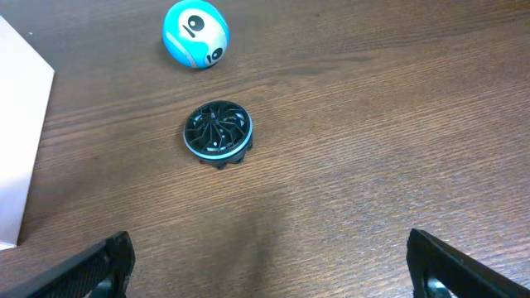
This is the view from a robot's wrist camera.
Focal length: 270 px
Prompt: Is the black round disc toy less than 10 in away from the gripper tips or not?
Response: yes

